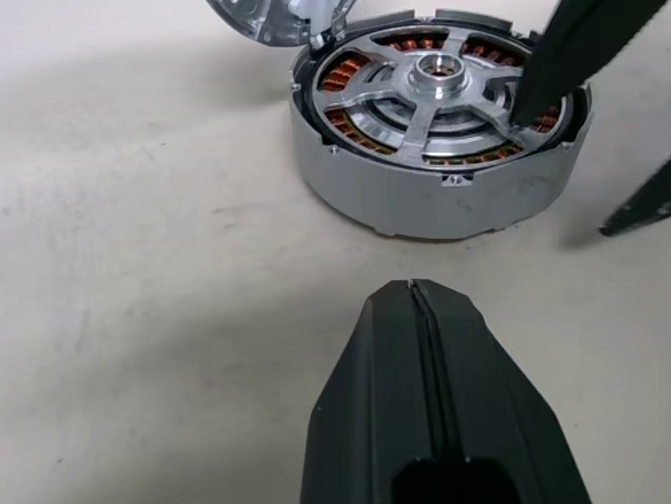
The point at x=438, y=95 from the motor housing located at x=439, y=191, distance? -> ~4.4 cm
The point at x=7, y=267 from the point at x=94, y=212, distance? -> ~2.9 cm
The point at x=244, y=227 from the point at x=320, y=417, distance? -> ~10.0 cm
The point at x=606, y=258 from the point at x=204, y=413, distance? -> ~11.8 cm
What's the z-distance of the point at x=606, y=258 from the camera? -> ~15.0 cm
I want to know how far the motor housing located at x=439, y=191 is from the camera. -> ~13.7 cm
